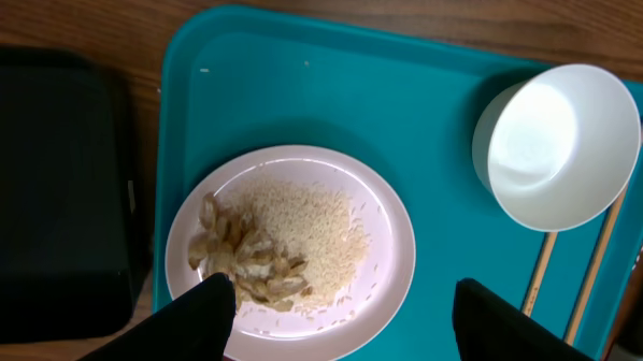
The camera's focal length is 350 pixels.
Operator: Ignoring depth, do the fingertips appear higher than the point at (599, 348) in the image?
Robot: yep
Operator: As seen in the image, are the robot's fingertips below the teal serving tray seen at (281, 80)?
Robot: yep
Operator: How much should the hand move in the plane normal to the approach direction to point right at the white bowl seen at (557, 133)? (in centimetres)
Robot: right by 17.5 cm and down by 2.8 cm
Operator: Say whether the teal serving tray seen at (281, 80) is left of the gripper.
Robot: yep
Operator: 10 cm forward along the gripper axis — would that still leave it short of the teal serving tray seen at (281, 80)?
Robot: yep
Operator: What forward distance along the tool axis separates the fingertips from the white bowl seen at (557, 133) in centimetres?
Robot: about 19.8 cm
